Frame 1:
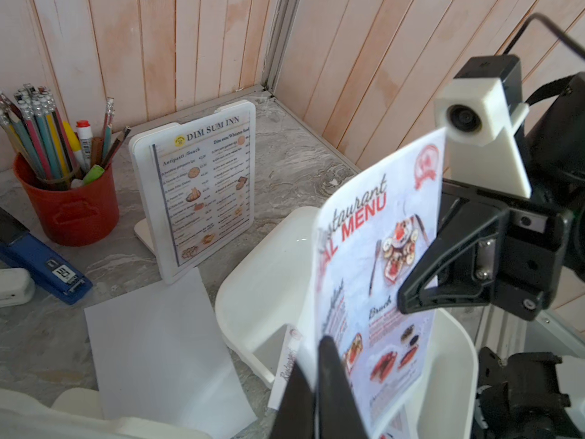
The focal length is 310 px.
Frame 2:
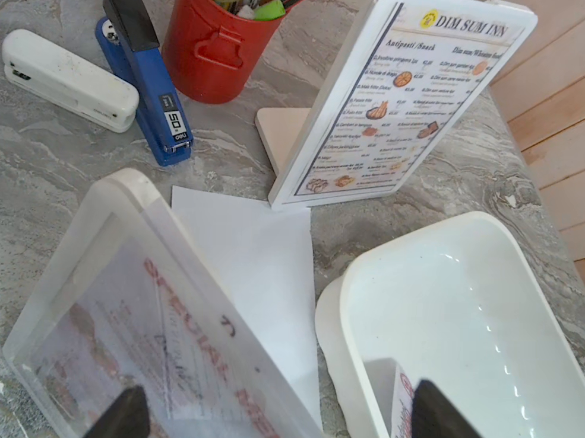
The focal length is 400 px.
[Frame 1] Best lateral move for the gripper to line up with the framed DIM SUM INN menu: left.
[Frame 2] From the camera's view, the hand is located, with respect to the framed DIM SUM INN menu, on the left.
